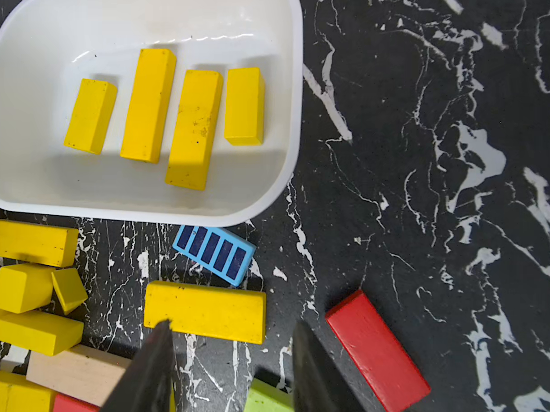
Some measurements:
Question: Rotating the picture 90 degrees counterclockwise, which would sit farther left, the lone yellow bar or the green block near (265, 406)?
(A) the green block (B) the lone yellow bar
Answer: B

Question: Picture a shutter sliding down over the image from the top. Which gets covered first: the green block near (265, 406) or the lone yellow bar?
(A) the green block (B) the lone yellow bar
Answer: B

